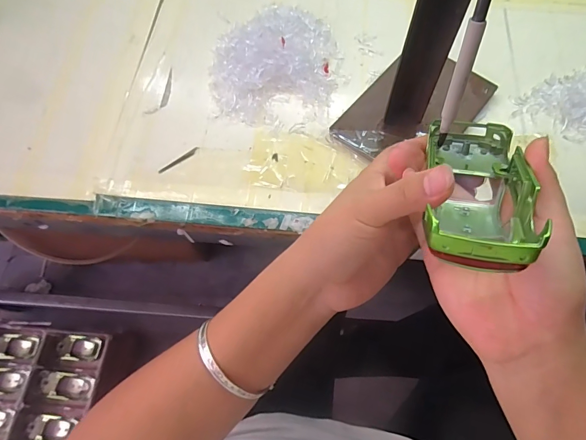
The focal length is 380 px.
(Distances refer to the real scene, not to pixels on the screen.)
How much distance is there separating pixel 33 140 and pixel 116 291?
34.37 inches

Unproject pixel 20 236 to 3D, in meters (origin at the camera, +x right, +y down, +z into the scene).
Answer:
(-0.565, 0.035, 0.853)

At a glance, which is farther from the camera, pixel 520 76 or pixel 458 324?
pixel 520 76

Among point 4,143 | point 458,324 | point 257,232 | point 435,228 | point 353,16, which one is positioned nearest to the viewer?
point 435,228

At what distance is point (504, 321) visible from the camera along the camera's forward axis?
0.177m

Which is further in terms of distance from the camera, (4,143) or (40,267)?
(40,267)

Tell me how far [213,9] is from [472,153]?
0.318 m

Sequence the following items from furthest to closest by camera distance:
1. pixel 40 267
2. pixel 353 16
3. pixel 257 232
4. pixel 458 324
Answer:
pixel 40 267
pixel 353 16
pixel 257 232
pixel 458 324

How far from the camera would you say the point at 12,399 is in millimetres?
908

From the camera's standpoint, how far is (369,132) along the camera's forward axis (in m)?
0.344

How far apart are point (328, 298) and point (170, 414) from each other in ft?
0.380

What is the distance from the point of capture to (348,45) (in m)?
0.395

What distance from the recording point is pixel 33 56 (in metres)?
0.392

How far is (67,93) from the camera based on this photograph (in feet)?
1.247

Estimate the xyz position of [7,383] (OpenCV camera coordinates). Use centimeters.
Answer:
(-64.0, 37.0, 92.6)

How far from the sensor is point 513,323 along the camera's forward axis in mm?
174

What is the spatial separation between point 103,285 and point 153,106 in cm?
92.0

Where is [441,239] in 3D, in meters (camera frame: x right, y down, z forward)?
(0.064, 0.008, 0.157)

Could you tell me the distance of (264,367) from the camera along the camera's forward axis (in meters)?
0.235

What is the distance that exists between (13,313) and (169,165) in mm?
1021

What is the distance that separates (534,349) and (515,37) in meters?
0.367

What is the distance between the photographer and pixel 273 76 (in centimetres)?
37.2

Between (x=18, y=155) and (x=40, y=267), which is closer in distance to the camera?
(x=18, y=155)
